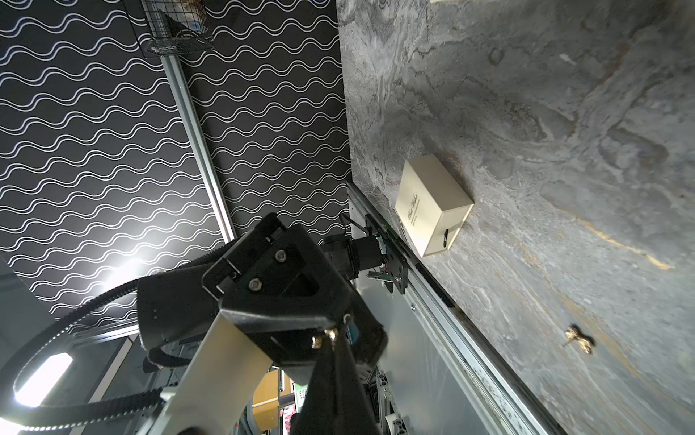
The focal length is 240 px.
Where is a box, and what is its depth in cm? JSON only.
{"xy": [433, 203], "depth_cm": 24.4}
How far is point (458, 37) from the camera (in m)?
0.21
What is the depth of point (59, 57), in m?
0.51
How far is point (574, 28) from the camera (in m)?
0.13
